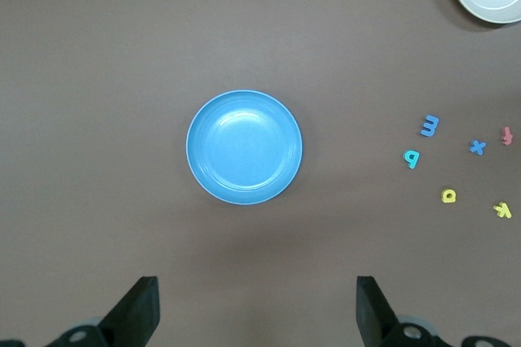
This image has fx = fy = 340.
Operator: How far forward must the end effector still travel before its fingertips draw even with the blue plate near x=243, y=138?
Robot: Something like 16.9 inches.
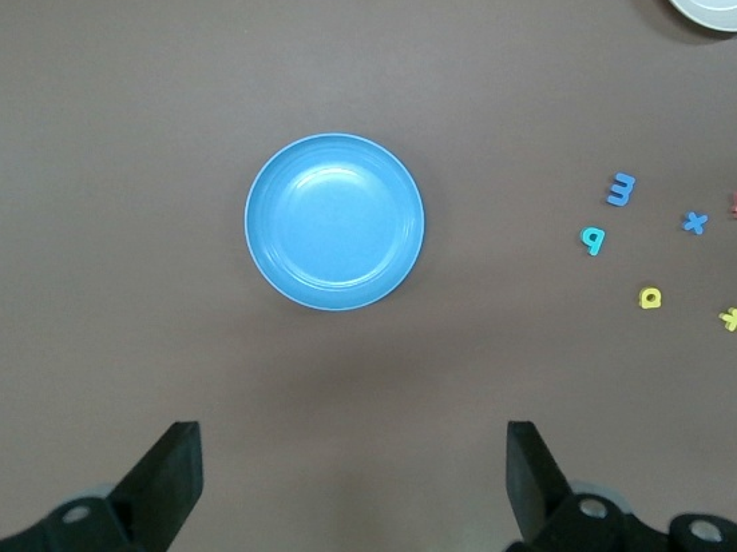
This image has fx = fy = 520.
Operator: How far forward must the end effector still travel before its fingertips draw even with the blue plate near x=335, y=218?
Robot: Something like 16.9 inches.
